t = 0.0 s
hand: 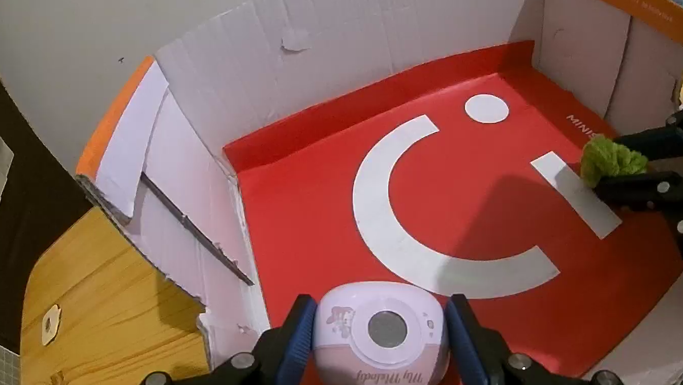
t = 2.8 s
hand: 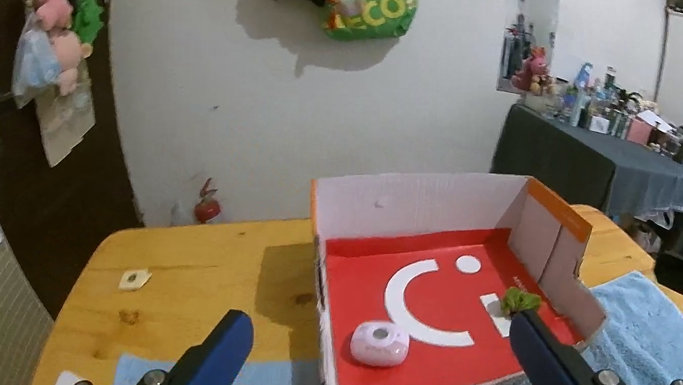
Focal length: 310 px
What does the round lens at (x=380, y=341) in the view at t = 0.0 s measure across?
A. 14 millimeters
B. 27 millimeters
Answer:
A.
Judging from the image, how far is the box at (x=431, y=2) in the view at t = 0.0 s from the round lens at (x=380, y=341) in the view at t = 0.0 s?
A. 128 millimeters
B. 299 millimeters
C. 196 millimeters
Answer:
C.
